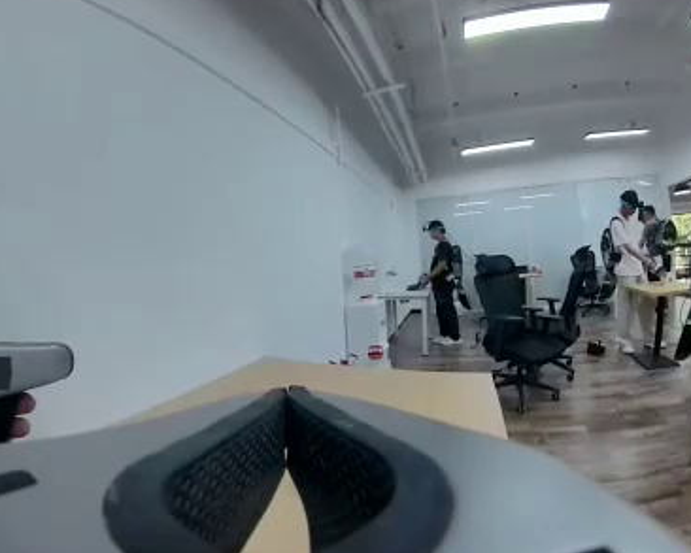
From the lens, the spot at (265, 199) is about one hundred thirty-six centimetres away.
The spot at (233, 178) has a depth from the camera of one hundred thirteen centimetres.
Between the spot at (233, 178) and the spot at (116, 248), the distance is sixty-three centimetres.
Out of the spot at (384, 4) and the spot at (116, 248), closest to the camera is the spot at (116, 248).
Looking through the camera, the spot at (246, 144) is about one hundred twenty-two centimetres away.
